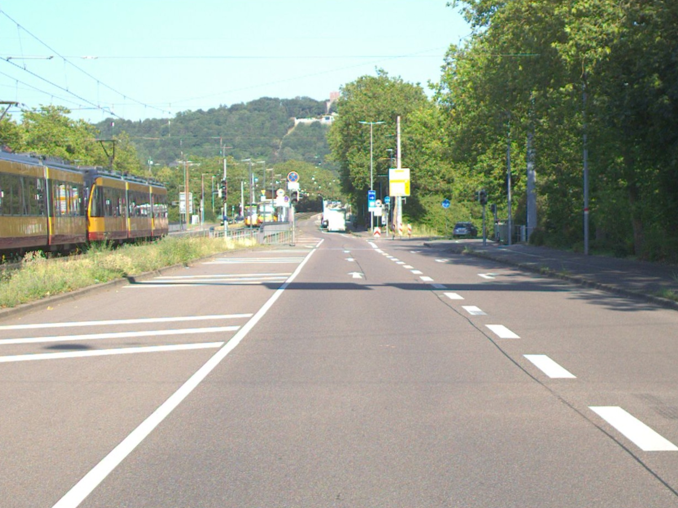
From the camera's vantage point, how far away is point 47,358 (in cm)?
1955

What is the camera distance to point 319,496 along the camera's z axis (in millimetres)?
10227

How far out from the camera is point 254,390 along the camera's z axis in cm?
1658

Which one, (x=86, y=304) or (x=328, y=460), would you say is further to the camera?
(x=86, y=304)

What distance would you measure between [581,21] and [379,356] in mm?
35085

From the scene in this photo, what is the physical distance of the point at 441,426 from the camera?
13.7m

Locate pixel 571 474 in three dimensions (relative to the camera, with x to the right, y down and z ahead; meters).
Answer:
(1.38, 1.30, 11.23)

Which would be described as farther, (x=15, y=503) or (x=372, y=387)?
(x=372, y=387)

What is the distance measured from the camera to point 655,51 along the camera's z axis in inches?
2102

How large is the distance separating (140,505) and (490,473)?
2324 millimetres

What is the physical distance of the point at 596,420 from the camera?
14296 millimetres

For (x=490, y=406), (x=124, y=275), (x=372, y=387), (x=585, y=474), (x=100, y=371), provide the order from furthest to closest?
(x=124, y=275), (x=100, y=371), (x=372, y=387), (x=490, y=406), (x=585, y=474)

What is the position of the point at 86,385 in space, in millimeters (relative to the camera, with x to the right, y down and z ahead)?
(-2240, 1159, 16832)

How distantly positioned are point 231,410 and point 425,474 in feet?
12.9

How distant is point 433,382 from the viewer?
1755 centimetres

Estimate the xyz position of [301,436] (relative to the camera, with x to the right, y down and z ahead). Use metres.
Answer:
(-0.26, 1.26, 13.16)

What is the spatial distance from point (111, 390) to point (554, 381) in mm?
4227

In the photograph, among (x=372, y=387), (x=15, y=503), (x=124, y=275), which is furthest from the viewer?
(x=124, y=275)

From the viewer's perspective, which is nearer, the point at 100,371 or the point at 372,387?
the point at 372,387

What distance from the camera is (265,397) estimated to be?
1589 cm

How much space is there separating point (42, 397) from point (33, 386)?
3.37ft

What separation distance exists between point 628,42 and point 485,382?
28.3 metres

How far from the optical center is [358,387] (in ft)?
55.1
